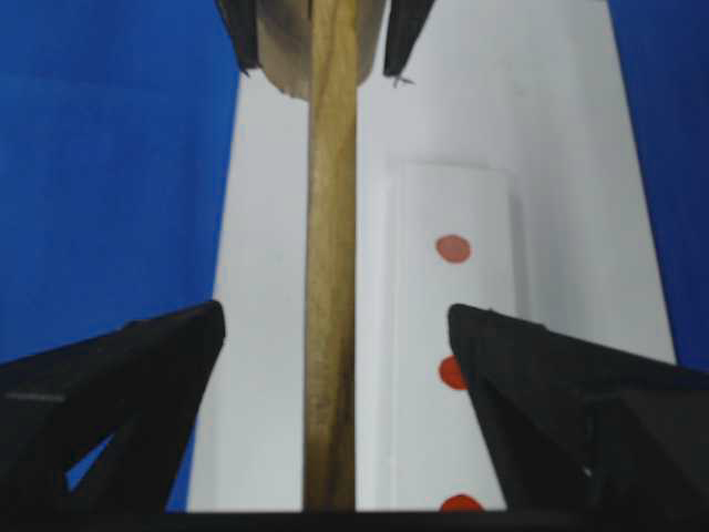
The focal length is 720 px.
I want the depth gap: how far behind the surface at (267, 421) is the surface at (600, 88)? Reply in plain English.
Roughly 10.0 cm.

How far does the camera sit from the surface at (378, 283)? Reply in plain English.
Looks like 34.7 cm.

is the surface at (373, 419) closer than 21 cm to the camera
No.

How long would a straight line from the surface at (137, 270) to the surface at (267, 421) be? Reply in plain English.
Just about 9.7 cm.

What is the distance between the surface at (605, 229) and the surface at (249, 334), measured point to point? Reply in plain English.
Looks like 18.9 cm.

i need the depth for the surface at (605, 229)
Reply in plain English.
Estimated at 37.2 cm.

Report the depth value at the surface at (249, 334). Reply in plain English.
The surface at (249, 334) sits about 33.4 cm away.

